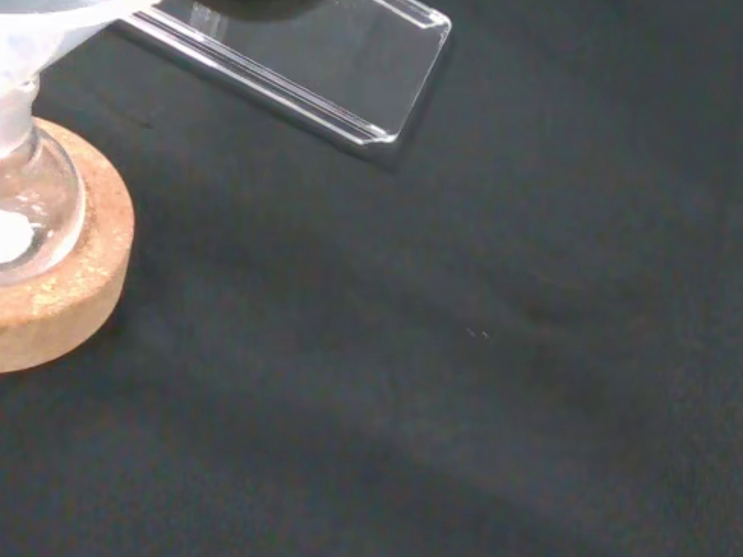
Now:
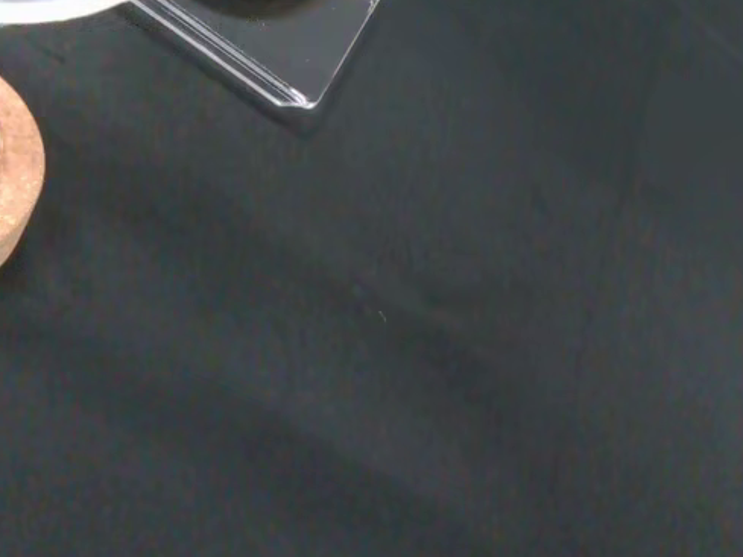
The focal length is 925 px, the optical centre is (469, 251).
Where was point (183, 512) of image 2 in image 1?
[303, 550]
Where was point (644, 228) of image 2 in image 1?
out of view
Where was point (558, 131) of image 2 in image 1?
[648, 137]
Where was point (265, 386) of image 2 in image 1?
[373, 417]
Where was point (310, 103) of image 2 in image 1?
[390, 137]
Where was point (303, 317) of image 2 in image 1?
[405, 346]
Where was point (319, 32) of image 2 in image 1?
[392, 70]
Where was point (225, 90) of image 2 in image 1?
[305, 135]
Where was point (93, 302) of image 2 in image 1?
[195, 349]
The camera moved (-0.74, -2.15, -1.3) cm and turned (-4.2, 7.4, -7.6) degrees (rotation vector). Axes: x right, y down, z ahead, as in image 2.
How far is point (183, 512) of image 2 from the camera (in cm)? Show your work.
Match in image 1: (303, 550)
Lens distortion: small
Corrected for the turn = (303, 550) rotated by (4.2, -7.4, 7.6) degrees = (146, 453)
Parallax in y = 453 - 512 = -59 px
Pixels from centre = 453 - 251 = 202 px
Depth = (focal length · move down - pixels from centre · move ahead) / parallax = (925 · (-2.15) - 202 · (-1.3)) / (-59) = (-1988.75 - (-262.6)) / (-59) = -1726.15 / (-59) = 29.3 cm
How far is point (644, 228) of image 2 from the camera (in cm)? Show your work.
Match in image 1: out of view, so can't triangulate
Estimated depth ≈ 50.6 cm
